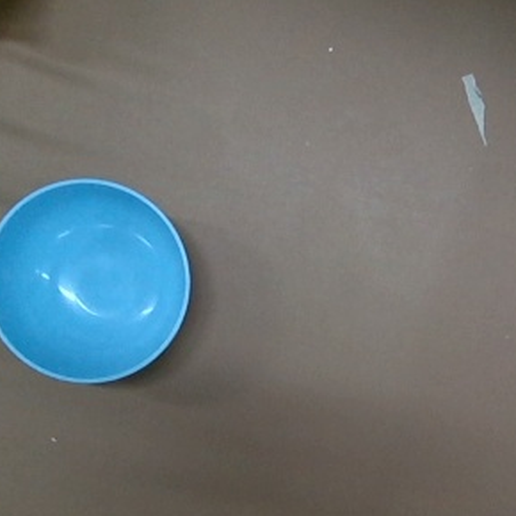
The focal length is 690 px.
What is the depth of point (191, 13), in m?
0.509
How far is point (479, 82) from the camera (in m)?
0.523
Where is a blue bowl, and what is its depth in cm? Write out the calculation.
Pixel: (84, 264)
Opposite edges: (13, 208), (159, 354)
Size in pixels = sqrt((159 - 13)**2 + (354 - 208)**2) = 206 px
Actual size ~ 13.6 cm
Depth = focal length * actual size / size in pixels = 690 * 13.6 / 206 = 45.6 cm
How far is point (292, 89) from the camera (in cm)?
51.5
